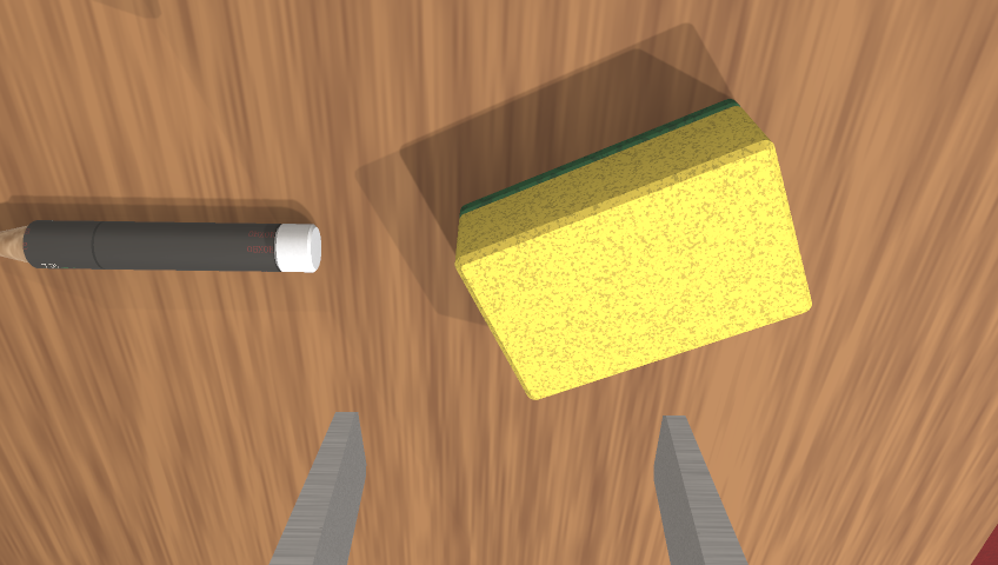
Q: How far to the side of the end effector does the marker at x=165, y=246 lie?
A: 11.7 cm to the left
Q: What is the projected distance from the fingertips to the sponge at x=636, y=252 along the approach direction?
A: 8.9 cm
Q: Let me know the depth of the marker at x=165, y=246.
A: 23.5 cm
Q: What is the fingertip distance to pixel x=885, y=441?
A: 25.0 cm
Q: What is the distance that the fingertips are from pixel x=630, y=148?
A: 12.5 cm
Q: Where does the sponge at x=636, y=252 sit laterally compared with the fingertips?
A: 3.8 cm to the right
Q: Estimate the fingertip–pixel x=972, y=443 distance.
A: 27.8 cm
